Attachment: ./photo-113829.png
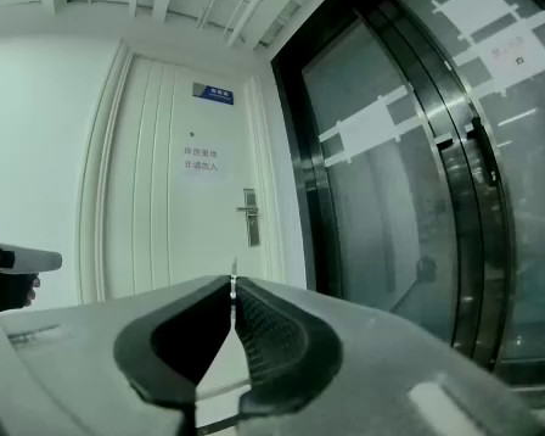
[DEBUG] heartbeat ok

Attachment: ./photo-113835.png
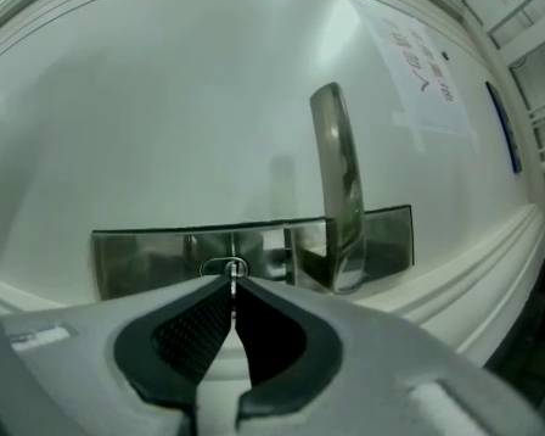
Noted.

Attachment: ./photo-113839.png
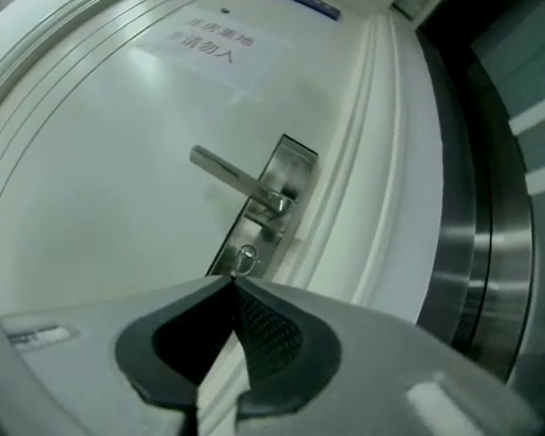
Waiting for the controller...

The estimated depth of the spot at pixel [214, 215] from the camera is 0.244 metres.
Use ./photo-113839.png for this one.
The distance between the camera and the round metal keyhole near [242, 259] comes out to 0.241 metres.
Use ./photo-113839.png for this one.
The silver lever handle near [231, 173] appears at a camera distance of 0.193 metres.
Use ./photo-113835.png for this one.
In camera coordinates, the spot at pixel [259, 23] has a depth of 0.153 metres.
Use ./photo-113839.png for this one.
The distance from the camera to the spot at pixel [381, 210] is 0.257 metres.
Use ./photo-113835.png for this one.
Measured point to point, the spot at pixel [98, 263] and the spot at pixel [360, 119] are 0.301 metres apart.
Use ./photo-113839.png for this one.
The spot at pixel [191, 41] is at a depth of 0.250 metres.
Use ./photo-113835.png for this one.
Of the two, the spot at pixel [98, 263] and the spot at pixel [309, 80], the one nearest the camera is the spot at pixel [98, 263].
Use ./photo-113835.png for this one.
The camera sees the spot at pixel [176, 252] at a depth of 0.136 metres.
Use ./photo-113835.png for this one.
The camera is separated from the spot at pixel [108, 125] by 0.122 metres.
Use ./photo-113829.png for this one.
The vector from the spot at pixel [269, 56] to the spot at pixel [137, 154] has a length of 1.477 metres.
